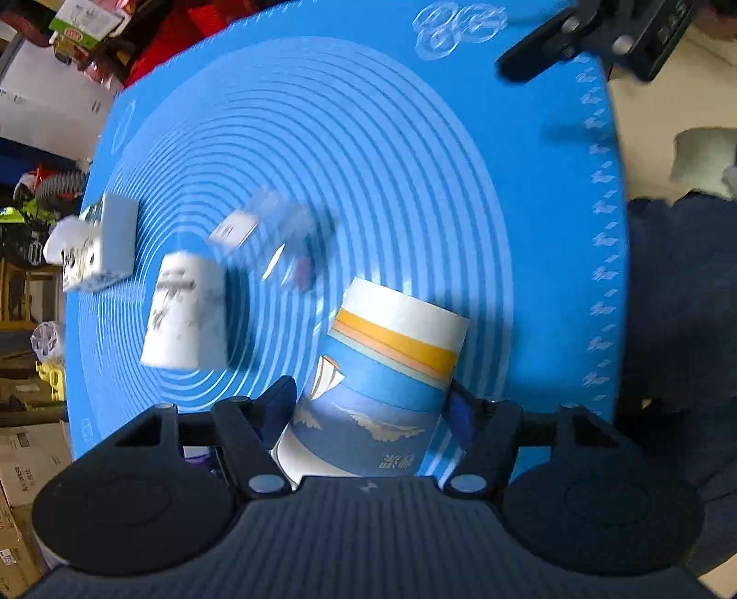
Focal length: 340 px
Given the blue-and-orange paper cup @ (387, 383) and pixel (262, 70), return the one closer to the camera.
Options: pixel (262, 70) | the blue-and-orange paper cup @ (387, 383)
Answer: the blue-and-orange paper cup @ (387, 383)
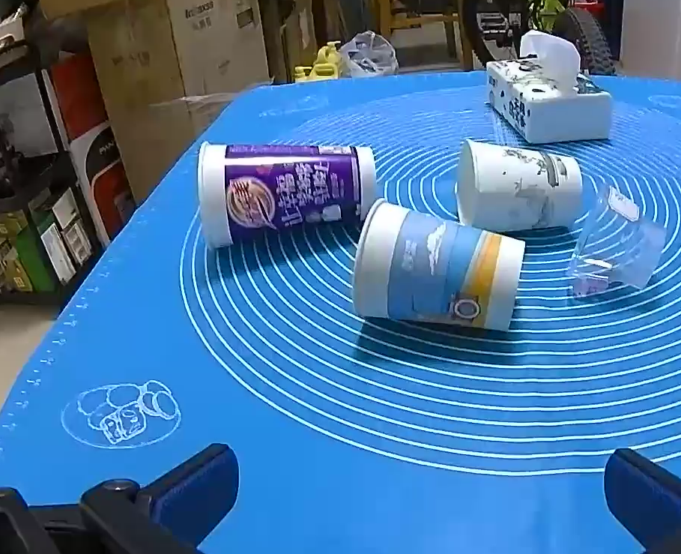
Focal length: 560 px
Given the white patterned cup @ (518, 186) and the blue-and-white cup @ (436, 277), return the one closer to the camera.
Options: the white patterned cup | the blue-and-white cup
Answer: the blue-and-white cup
